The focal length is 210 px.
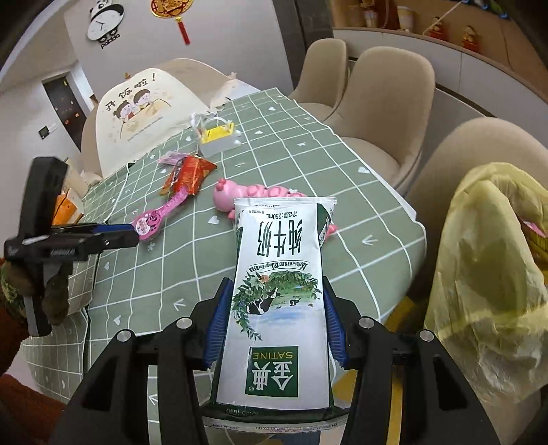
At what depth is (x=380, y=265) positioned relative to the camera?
0.173 metres

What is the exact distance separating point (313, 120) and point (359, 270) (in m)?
0.302

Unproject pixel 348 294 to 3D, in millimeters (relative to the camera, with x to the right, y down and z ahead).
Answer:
(61, 54, 165)

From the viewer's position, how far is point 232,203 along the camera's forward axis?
0.230 meters

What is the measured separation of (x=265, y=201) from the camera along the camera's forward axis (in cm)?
14.4

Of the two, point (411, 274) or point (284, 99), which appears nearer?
point (411, 274)

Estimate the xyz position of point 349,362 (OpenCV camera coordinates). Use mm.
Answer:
(27, 48, 62)

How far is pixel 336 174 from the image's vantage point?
0.836 ft

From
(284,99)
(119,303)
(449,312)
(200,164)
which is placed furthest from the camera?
(284,99)

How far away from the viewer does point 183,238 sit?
24.3 centimetres

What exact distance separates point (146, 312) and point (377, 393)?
0.762 ft

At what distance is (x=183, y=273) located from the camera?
0.213 meters

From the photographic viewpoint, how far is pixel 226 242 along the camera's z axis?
22.6 centimetres

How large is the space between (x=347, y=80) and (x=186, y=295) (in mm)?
1198

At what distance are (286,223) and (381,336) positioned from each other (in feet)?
0.282

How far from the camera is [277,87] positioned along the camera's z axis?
1769mm

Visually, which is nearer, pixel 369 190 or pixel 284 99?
pixel 369 190
